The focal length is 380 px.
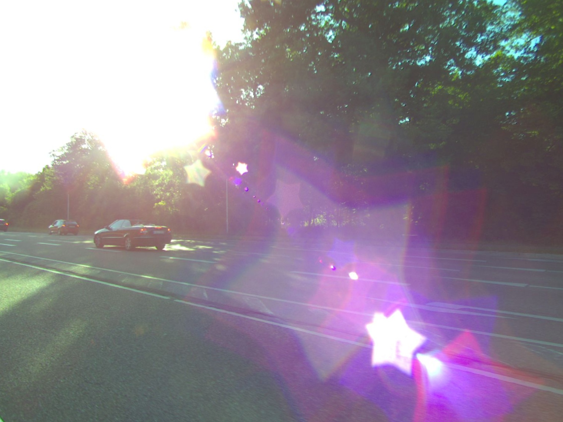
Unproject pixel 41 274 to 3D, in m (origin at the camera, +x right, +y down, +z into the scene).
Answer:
(-6.06, 1.56, 9.31)

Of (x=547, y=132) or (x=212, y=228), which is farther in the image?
(x=212, y=228)

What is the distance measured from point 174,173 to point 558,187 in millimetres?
28072

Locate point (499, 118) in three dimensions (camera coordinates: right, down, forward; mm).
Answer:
(12948, -5373, 22927)

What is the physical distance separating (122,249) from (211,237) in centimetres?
1161

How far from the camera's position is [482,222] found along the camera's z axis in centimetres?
2206

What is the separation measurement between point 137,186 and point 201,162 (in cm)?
1295

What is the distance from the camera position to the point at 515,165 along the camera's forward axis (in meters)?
18.9

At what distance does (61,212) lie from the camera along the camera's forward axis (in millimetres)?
56496

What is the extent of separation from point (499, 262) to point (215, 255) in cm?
963

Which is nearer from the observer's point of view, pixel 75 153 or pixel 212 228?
pixel 212 228

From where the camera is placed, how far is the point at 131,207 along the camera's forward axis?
43811 mm

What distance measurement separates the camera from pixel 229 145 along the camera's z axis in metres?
21.6

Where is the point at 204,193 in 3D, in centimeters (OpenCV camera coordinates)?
(-736, -161, 3572)

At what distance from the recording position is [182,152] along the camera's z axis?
3332cm

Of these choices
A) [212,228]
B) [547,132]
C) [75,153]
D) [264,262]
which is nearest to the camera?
[264,262]

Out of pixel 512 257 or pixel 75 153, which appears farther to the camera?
pixel 75 153

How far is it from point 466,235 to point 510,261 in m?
10.3

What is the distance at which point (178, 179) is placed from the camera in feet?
112

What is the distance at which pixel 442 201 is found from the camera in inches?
870

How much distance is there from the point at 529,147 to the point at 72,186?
177 ft

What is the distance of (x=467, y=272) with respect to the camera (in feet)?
32.8

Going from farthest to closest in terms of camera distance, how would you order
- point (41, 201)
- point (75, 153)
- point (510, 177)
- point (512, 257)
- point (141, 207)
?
point (41, 201)
point (75, 153)
point (141, 207)
point (510, 177)
point (512, 257)
